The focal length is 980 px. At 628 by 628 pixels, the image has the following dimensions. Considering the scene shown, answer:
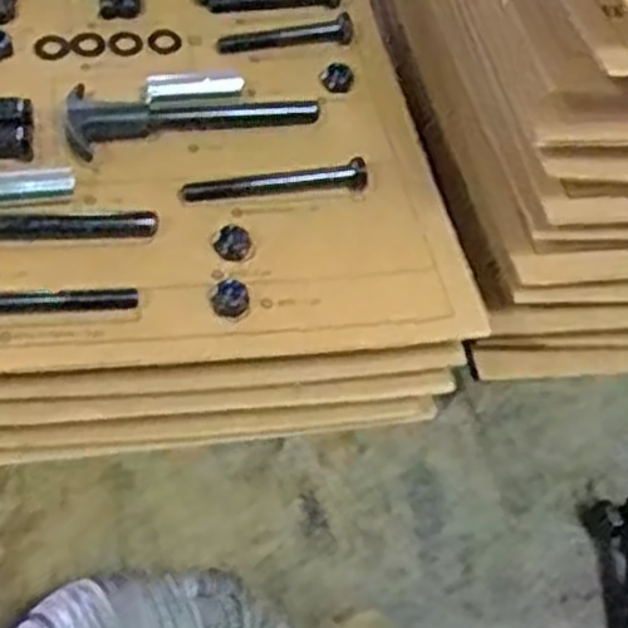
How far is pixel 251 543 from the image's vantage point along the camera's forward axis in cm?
47.0

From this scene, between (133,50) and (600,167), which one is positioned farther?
(133,50)

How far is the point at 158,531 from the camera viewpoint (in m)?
0.466

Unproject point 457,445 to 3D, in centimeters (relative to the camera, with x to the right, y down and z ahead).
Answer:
(7.2, 6.6, 51.5)

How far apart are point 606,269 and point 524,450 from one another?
0.101 m

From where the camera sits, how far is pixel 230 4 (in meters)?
0.552

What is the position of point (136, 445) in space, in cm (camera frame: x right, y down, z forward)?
(-8.7, 6.4, 48.1)

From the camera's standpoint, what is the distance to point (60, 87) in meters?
0.499

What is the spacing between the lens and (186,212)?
18.41 inches

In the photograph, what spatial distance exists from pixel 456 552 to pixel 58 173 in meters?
0.259

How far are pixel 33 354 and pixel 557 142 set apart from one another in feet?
0.774

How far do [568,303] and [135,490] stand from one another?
231 mm

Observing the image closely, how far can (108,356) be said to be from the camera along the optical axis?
1.353ft

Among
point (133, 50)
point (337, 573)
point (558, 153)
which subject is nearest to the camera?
point (558, 153)

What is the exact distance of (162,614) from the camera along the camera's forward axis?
383 millimetres

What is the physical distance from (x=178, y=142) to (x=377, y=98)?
0.114 metres

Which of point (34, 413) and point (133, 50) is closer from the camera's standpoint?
point (34, 413)

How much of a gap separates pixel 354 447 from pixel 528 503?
0.286ft

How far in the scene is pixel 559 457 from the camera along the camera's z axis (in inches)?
20.34

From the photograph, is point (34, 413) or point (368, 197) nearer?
point (34, 413)

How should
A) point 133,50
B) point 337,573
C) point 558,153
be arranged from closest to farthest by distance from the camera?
point 558,153 < point 337,573 < point 133,50

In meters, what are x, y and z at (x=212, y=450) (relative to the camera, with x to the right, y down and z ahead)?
(-0.050, 0.067, 0.491)
